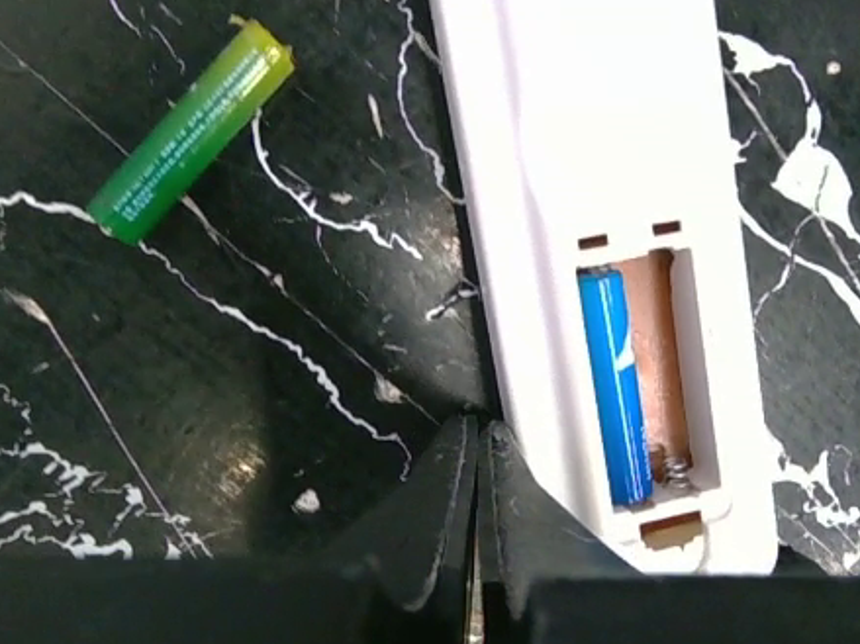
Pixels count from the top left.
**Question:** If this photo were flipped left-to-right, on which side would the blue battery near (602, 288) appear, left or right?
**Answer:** left

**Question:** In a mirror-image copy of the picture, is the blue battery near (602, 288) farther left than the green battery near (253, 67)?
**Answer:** yes

